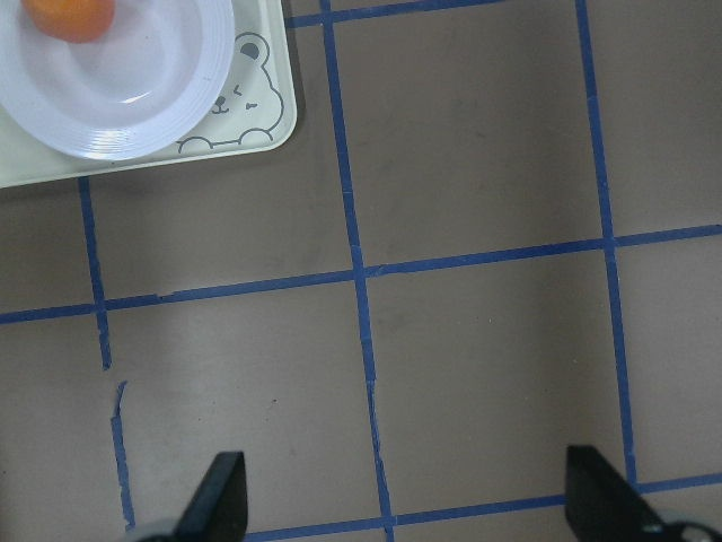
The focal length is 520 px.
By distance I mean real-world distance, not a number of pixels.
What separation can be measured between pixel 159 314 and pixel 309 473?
0.206m

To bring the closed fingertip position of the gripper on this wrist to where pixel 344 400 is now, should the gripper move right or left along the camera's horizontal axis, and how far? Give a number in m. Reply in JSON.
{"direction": "left", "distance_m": 0.033}

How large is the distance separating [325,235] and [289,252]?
0.037 metres

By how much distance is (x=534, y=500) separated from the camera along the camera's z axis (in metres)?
0.503

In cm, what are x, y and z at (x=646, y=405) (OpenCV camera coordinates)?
(26.9, 13.3, 50.1)

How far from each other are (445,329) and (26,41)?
18.59 inches

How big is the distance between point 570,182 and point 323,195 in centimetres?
23.3

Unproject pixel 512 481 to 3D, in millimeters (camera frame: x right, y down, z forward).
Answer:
(140, 206, 502)

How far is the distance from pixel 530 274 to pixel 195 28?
1.270 ft

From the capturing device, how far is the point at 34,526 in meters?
0.493

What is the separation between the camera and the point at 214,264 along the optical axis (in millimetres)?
485

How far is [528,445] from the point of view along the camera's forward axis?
19.71 inches

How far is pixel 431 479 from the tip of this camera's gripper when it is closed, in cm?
37.3

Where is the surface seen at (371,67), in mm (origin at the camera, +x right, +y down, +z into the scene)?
(4, -186, 486)

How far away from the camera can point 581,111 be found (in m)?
0.490

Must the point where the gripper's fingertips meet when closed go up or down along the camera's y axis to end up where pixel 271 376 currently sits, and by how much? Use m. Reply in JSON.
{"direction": "down", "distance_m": 0.043}

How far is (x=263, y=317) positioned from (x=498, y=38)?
341 millimetres

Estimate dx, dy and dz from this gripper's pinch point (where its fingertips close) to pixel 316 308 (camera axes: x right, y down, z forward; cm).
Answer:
(-5.9, -2.1, 33.2)

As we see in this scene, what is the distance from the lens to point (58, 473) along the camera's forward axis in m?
0.490

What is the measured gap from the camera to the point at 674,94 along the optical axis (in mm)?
490

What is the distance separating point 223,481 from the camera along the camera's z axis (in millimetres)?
126

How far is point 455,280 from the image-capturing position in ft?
1.622
